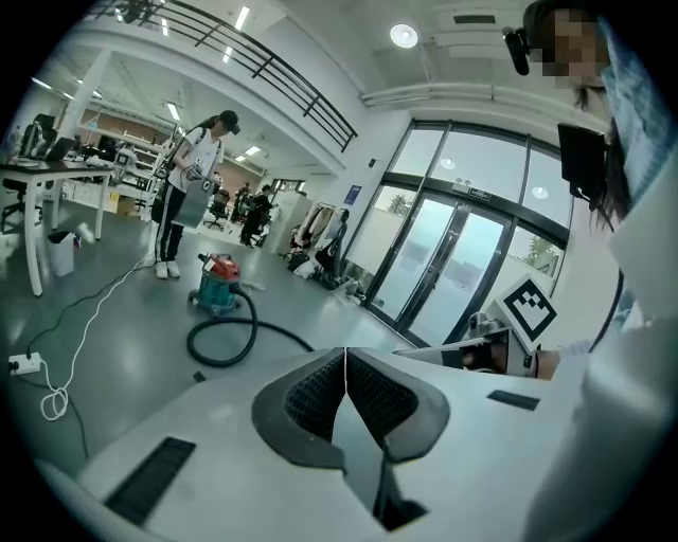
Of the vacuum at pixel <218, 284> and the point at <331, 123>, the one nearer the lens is the vacuum at pixel <218, 284>.
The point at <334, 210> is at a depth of 9.8 ft.
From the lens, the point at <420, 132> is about 9.1 ft away.
